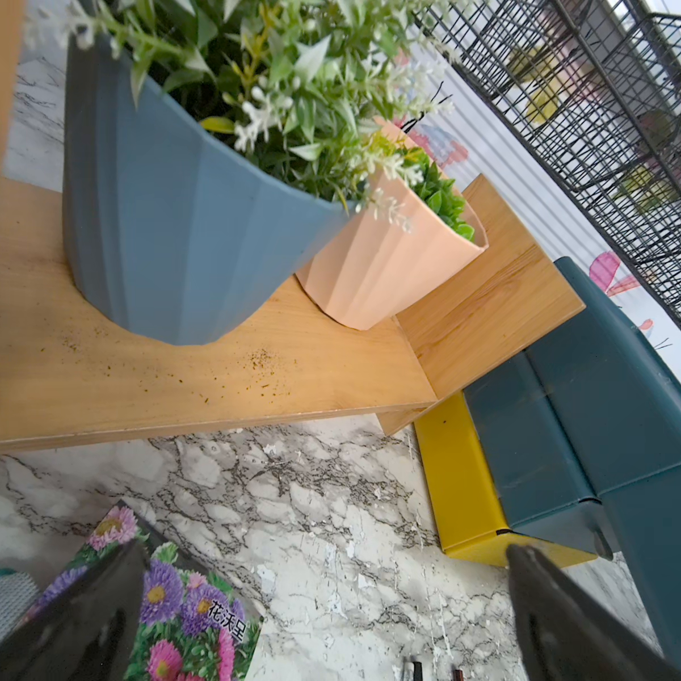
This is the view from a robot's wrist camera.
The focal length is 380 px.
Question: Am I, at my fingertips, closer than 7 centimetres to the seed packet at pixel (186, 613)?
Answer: No

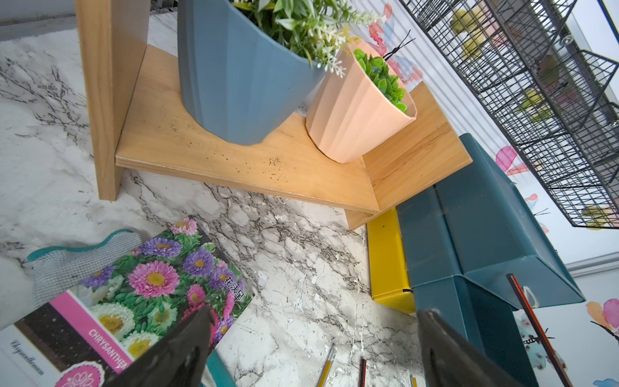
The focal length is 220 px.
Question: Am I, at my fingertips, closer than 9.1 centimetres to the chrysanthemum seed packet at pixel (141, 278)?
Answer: No

